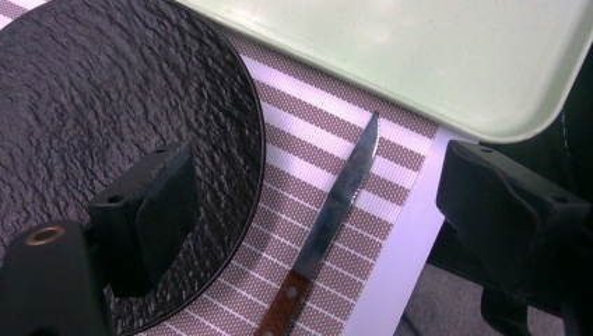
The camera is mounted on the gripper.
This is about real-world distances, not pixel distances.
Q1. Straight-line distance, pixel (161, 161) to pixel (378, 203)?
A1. 13.0 centimeters.

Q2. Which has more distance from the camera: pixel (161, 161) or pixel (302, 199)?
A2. Pixel (302, 199).

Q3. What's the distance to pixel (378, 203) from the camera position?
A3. 17.9 centimeters.

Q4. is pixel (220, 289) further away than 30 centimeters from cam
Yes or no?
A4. No.

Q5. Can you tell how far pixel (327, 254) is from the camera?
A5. 17.7 centimeters.

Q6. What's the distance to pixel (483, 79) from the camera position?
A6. 18.1 centimeters.

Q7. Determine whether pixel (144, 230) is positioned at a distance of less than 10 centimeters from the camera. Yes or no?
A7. Yes.

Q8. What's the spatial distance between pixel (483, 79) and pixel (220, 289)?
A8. 20.1 centimeters.

